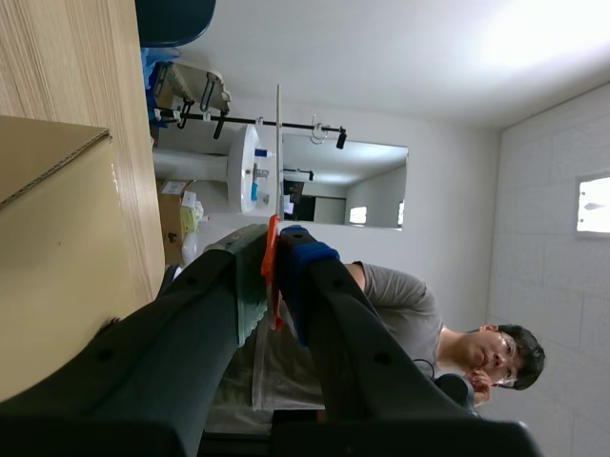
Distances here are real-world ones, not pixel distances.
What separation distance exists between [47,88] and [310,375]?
849 millimetres

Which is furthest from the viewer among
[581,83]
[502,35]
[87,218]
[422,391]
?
[581,83]

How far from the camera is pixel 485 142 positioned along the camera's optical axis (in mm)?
2513

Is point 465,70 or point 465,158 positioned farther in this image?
point 465,158

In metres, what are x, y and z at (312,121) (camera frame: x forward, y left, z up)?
(2.458, -0.010, 0.692)

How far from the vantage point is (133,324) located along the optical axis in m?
0.07

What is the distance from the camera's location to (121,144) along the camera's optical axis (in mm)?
415

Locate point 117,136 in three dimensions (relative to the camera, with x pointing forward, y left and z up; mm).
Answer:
(406, 212, 99)

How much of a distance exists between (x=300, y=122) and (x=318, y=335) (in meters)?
2.47

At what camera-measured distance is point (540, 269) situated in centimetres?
208.5

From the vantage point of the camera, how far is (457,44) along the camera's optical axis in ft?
5.24

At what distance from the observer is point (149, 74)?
5.422 ft

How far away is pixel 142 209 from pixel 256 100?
82.44 inches

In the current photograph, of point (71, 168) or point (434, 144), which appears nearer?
point (71, 168)

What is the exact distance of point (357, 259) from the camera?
2.51m

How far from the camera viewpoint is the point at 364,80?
2.01 metres

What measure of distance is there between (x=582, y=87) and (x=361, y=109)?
3.900 feet

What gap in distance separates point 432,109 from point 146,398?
8.183 feet

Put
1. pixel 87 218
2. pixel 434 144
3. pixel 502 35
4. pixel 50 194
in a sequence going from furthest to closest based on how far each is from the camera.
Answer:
1. pixel 434 144
2. pixel 502 35
3. pixel 87 218
4. pixel 50 194

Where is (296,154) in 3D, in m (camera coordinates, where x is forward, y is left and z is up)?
(2.629, 0.097, 0.504)

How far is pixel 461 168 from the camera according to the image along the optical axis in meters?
2.51

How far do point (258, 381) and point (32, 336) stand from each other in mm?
890

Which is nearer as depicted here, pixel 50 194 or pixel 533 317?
pixel 50 194
